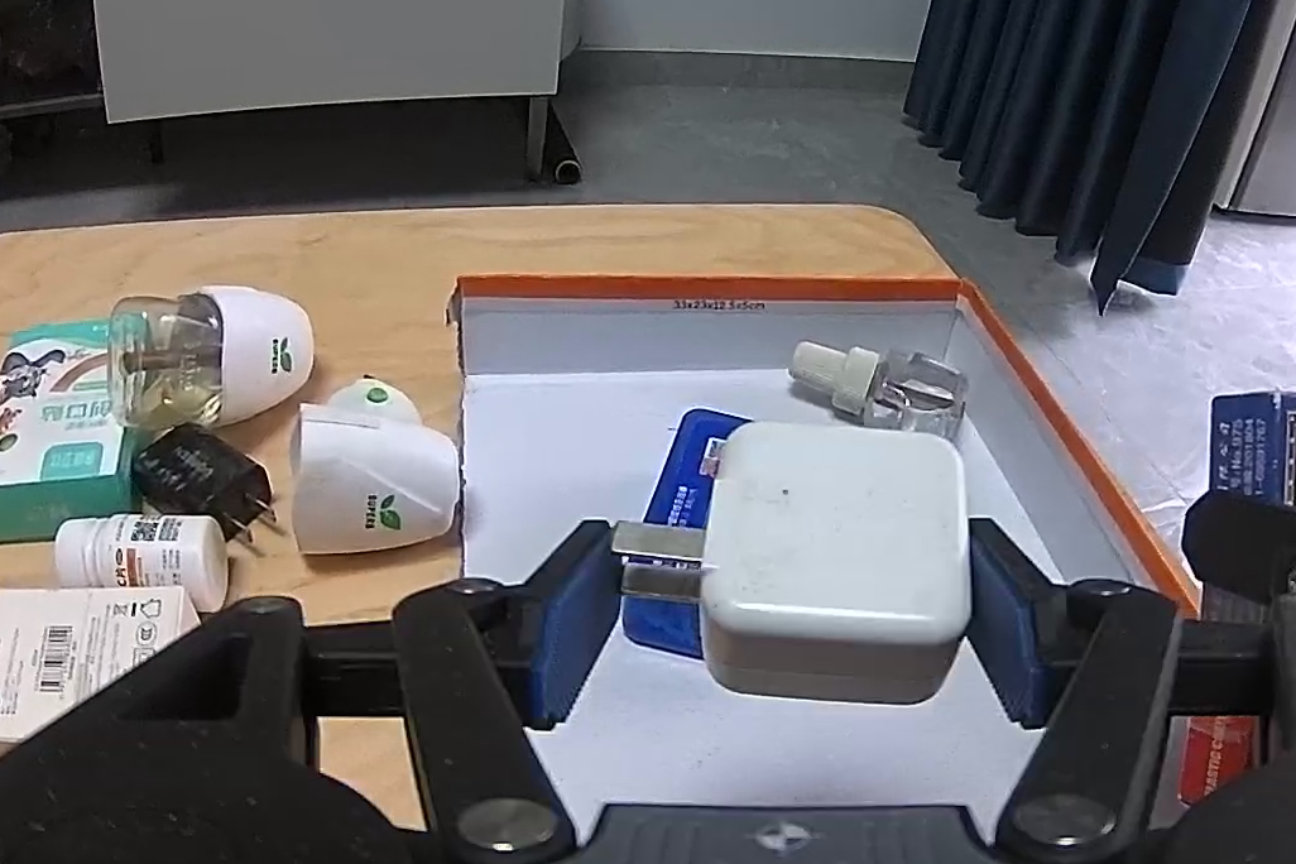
[request] whats closer to the camera the black plug adapter near (201, 469) or the white pill bottle
A) the black plug adapter
B) the white pill bottle
[reply] B
[request] Find which of the orange-rimmed white box near (1020, 375) and the green-and-white carton lies farther from the camera.
A) the orange-rimmed white box
B) the green-and-white carton
[reply] A
[request] To grasp the white power adapter near (839, 570), what opening width is needed?
A) 9.8 cm
B) 18.9 cm
C) 5.1 cm
D) 36.4 cm
[reply] C
[request] What's the straight distance from the white power adapter near (839, 570) over to the black plug adapter near (201, 469)?
A) 26.5 cm
B) 45.8 cm
C) 15.4 cm
[reply] A
[request] What's the spatial distance between the white labelled box near (81, 646) and the green-and-white carton near (43, 431)?
A) 101.1 cm
B) 21.8 cm
C) 47.0 cm
D) 10.1 cm
[reply] D
[request] Do you think the white power adapter near (839, 570) or the wooden table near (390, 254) is closer to the camera?
A) the wooden table
B) the white power adapter
[reply] B
[request] I'd like the distance from the camera to the flat blue packet.
A) 44.9 cm
B) 64.5 cm
C) 21.7 cm
D) 31.2 cm
[reply] D
